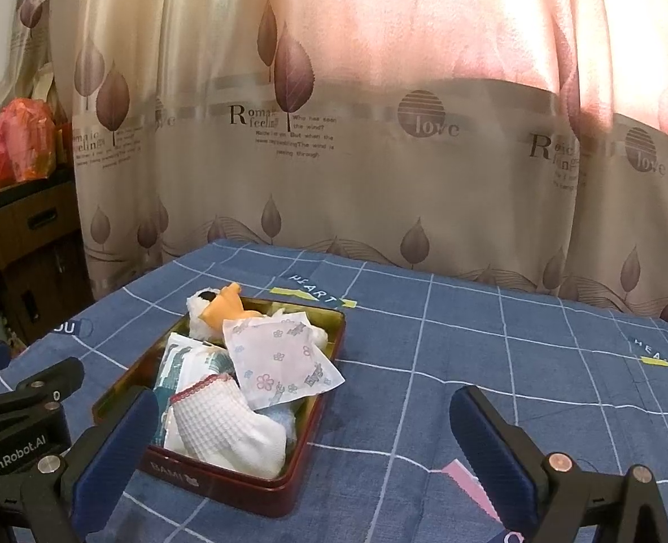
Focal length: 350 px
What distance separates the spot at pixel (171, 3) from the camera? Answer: 19.8 inches
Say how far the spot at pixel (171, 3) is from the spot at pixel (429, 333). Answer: 31.0 inches
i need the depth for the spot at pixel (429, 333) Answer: 17.8 inches
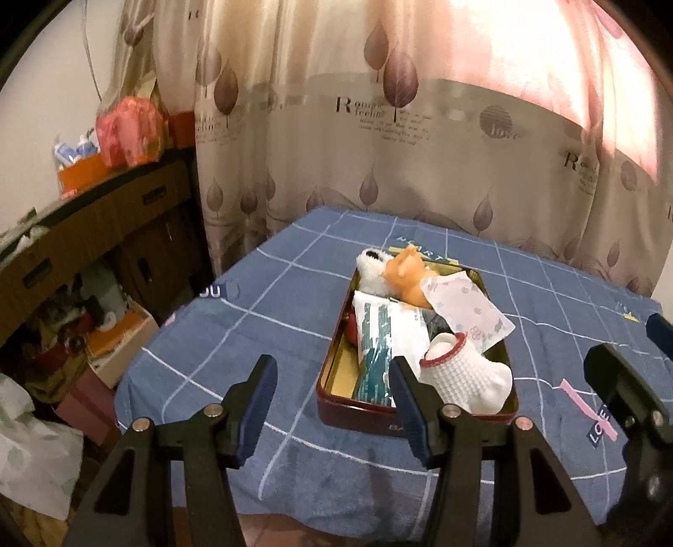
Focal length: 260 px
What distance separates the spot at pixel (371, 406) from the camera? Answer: 7.1 inches
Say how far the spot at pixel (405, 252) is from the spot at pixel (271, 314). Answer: 7.2 inches
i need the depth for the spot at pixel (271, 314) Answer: 12.9 inches
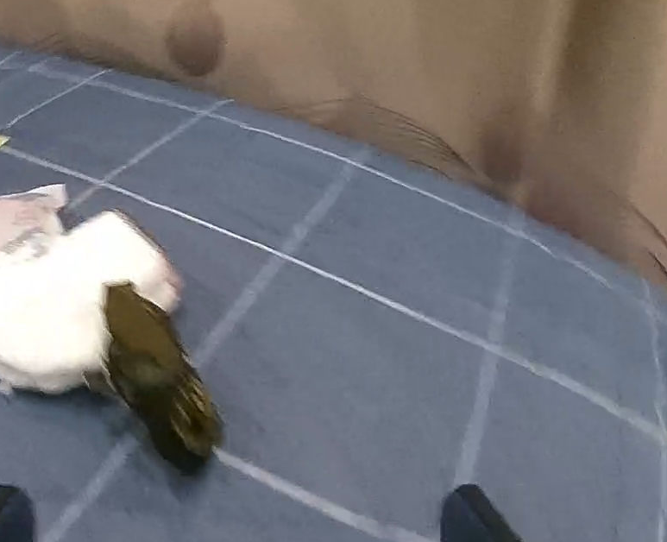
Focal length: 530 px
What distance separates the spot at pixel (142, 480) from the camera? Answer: 6.9 inches
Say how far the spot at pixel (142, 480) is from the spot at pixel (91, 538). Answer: 1.2 inches
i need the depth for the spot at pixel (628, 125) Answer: 13.2 inches
